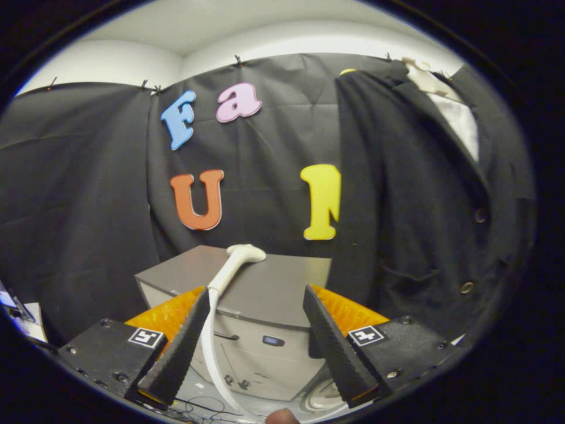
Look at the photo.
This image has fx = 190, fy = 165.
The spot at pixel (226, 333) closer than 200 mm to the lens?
no
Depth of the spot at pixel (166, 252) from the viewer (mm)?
roughly 880 mm
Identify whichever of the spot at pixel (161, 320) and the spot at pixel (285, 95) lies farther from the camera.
the spot at pixel (285, 95)
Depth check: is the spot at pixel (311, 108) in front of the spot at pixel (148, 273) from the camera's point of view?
no
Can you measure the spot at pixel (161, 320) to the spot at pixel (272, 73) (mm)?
roughly 948 mm
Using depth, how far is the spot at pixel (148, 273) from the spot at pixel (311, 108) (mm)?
roughly 821 mm
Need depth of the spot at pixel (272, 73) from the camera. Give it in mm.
roughly 618 mm
